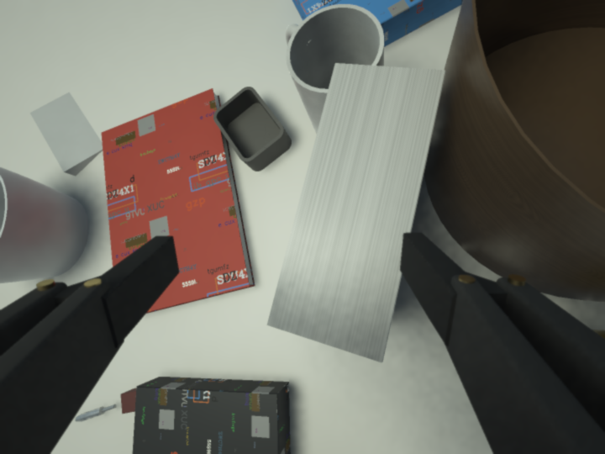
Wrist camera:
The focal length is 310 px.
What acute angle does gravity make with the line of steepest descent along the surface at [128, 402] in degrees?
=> around 90°
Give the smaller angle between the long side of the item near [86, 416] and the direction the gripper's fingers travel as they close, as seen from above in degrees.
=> around 19°
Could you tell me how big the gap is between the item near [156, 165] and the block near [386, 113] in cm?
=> around 7.2 cm
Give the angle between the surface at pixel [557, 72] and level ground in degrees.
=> around 0°
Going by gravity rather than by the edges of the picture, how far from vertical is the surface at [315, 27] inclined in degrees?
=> around 0°
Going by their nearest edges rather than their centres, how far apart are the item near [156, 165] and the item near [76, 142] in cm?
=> around 0.9 cm
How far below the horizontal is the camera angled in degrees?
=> around 73°
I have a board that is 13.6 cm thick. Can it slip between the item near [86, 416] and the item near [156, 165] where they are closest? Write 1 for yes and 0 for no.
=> 0
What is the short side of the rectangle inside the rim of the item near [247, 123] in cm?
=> around 4.9 cm
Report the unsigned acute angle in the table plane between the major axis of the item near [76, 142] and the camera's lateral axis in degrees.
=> around 51°
